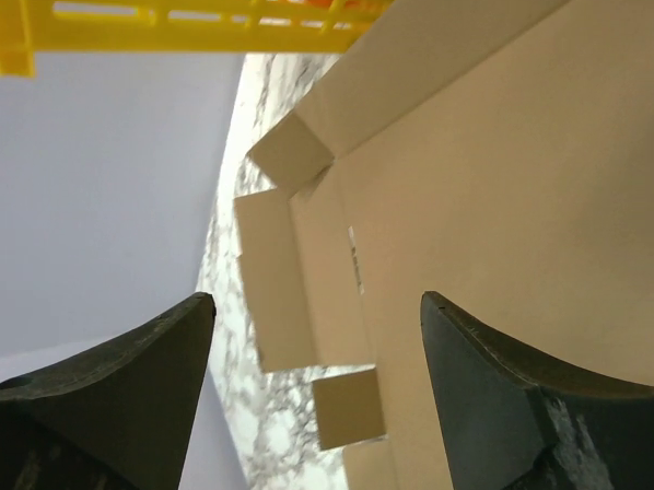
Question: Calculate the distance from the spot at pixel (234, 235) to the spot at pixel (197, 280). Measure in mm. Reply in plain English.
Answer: Roughly 250 millimeters.

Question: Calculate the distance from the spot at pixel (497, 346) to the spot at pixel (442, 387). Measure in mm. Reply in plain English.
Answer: Roughly 35 millimeters.

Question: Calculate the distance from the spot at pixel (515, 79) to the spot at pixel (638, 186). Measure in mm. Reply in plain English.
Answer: Roughly 86 millimeters.

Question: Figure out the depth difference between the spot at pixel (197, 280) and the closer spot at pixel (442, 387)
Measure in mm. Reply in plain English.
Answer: The spot at pixel (197, 280) is farther by 709 millimeters.

